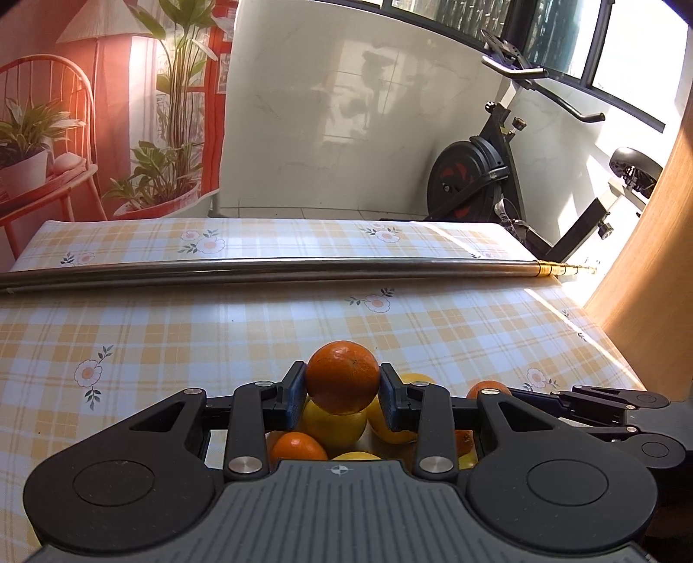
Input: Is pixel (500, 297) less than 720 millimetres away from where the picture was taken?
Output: yes
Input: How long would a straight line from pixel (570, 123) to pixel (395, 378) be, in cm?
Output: 144.4 centimetres
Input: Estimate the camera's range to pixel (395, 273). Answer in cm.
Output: About 40.8 centimetres from the camera.
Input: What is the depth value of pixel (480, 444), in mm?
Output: It's roughly 82 millimetres from the lens.
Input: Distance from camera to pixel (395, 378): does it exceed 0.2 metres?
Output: no
